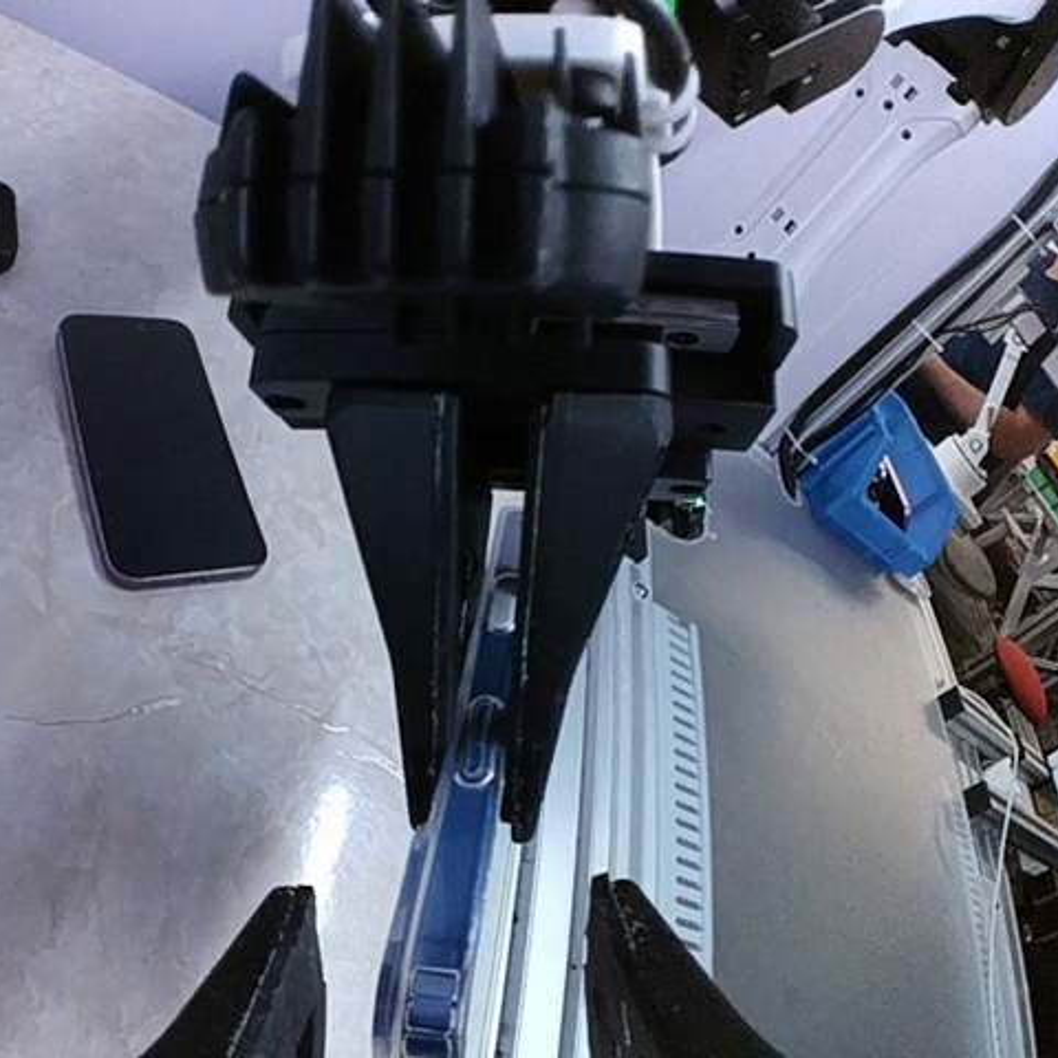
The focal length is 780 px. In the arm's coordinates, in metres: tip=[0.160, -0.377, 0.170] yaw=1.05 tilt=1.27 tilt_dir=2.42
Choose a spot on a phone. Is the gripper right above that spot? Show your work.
Phone: at (164, 486)
Spot straight below the gripper: (436, 922)
Offset right in the picture ≈ -0.042 m
Offset up in the picture ≈ 0.202 m
Picture right, in the arm's axes = (cos(yaw), sin(yaw)) = (cos(1.05), sin(1.05)) = (0.498, 0.867)
Picture up, in the arm's axes = (-sin(yaw), cos(yaw)) = (-0.867, 0.498)
Move = offset right × picture right + offset up × picture up = -0.042 × (0.498, 0.867) + 0.202 × (-0.867, 0.498) = (-0.196, 0.064) m
Target = tip + move = (0.160, -0.377) + (-0.196, 0.064) = (-0.036, -0.313) m
Length of the move = √((-0.196)² + 0.064²) = 0.206 m
Lined up (within 0.02 m)? 0.206 ≥ 0.02, so no
